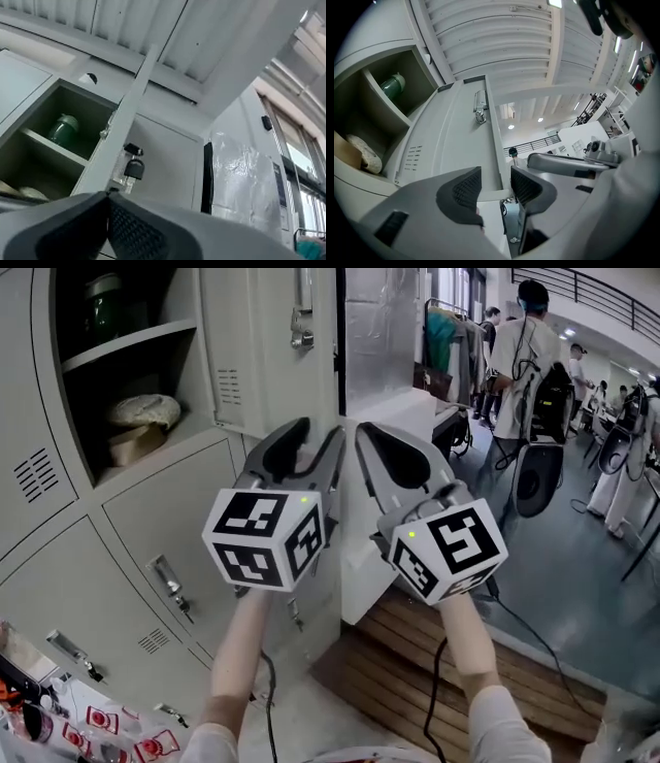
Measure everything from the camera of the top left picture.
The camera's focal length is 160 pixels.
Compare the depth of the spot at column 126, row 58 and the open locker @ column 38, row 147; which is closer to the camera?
open locker @ column 38, row 147
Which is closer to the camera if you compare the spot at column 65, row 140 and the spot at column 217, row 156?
spot at column 65, row 140
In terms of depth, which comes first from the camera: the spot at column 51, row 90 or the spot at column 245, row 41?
spot at column 51, row 90
